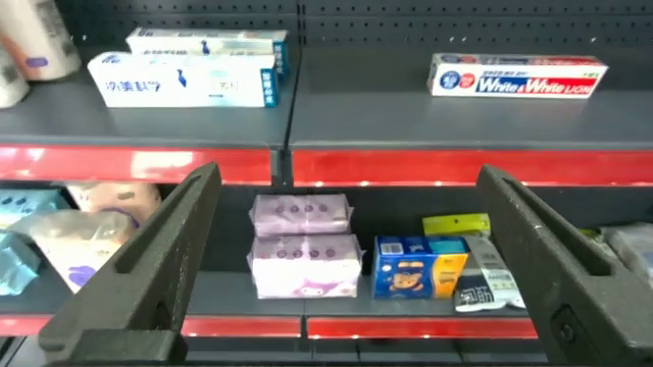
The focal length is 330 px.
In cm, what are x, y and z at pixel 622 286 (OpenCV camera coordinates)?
(6.6, 2.1, 7.3)

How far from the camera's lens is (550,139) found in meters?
0.368

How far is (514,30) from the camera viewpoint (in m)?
0.564

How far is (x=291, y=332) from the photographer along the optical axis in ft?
2.254

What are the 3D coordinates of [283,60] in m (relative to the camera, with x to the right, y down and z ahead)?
(-0.062, -0.196, 0.488)

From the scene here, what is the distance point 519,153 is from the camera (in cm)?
36.3

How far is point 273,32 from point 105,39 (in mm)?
340

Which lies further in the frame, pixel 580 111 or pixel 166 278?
pixel 580 111

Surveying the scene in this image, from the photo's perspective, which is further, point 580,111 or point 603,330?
point 580,111

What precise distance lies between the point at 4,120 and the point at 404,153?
49.6cm

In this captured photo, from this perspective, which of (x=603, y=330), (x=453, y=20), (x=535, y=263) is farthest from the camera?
(x=453, y=20)

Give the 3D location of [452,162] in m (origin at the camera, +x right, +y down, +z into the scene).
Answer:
(0.142, -0.033, 0.368)

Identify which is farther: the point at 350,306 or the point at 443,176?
the point at 350,306

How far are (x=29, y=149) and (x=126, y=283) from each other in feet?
1.469

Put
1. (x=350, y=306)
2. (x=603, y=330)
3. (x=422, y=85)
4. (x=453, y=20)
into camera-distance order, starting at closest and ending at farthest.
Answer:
1. (x=603, y=330)
2. (x=422, y=85)
3. (x=453, y=20)
4. (x=350, y=306)

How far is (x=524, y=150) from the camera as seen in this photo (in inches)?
14.25

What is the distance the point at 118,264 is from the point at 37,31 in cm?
58.6

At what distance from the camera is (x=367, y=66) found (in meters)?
0.532

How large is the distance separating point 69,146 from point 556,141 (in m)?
0.561

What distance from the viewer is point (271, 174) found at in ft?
1.253

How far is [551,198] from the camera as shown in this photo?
0.805 m

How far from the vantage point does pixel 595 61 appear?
16.80 inches

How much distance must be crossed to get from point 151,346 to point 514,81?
501 millimetres
